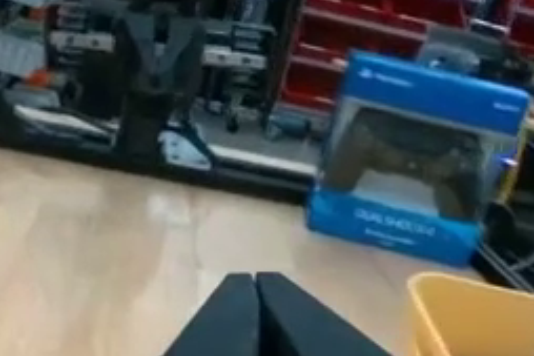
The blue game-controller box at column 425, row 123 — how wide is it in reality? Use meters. 0.173 meters
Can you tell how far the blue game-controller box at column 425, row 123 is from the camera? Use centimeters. 65.9 centimeters
